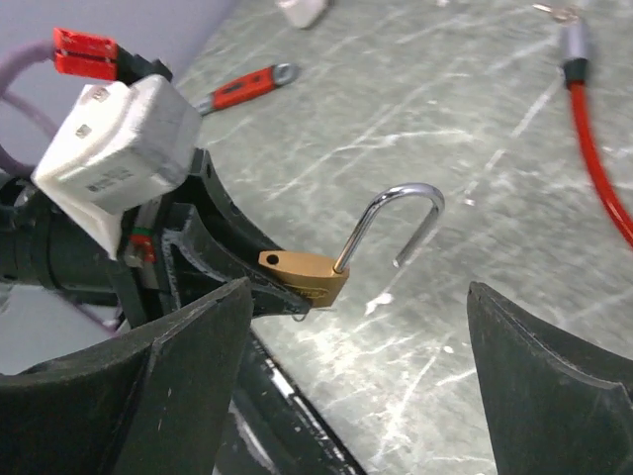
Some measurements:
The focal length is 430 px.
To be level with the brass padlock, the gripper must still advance 7.0 centimeters.
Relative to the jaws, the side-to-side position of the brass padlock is 3.2 centimeters to the left.
